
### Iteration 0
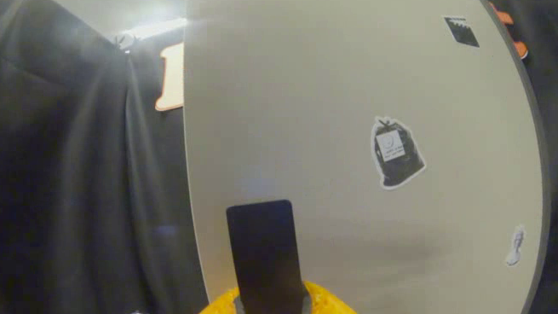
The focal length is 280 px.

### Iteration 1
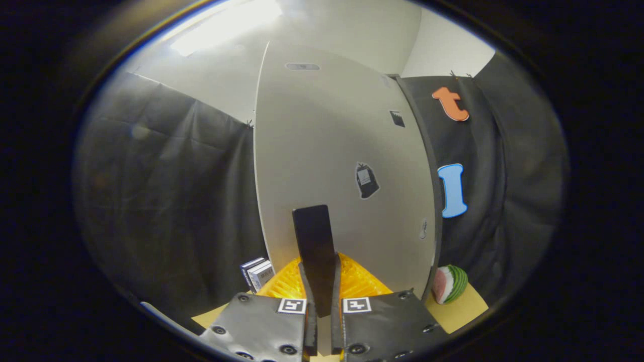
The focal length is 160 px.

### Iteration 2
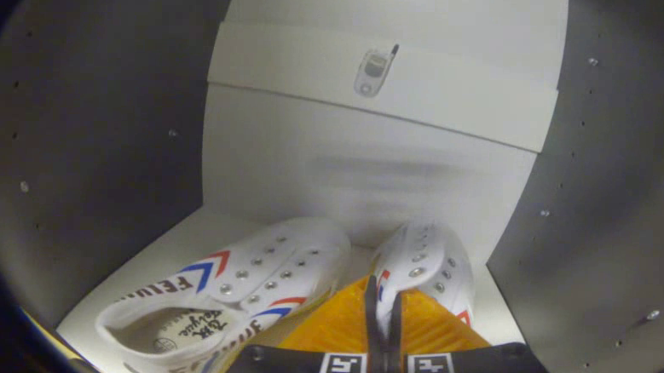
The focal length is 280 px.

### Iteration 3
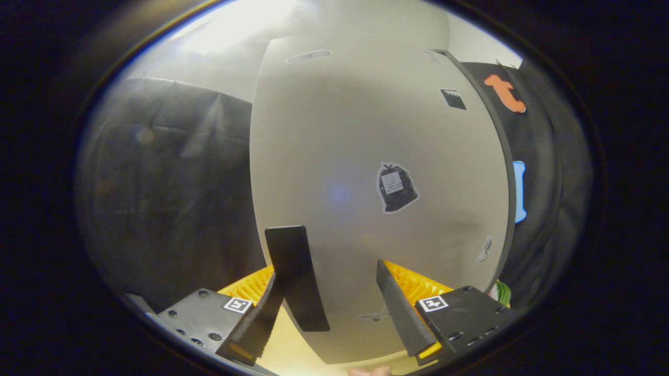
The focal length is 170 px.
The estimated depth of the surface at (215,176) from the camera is 0.644 m.
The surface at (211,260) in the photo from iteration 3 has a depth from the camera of 0.563 m.
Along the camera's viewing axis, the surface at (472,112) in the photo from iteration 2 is 0.214 m out.
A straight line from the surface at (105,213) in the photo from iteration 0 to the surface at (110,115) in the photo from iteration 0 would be 0.407 m long.
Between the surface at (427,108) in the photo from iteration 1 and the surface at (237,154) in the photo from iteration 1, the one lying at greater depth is the surface at (237,154) in the photo from iteration 1.
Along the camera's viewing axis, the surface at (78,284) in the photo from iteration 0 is 0.559 m out.
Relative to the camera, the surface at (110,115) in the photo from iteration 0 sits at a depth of 0.889 m.
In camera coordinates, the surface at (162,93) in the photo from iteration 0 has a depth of 0.949 m.
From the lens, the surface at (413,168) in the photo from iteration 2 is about 0.246 m away.
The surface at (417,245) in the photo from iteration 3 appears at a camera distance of 0.143 m.
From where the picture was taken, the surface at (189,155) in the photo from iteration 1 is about 0.615 m away.
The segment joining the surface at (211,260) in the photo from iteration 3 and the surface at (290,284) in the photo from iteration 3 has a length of 0.762 m.
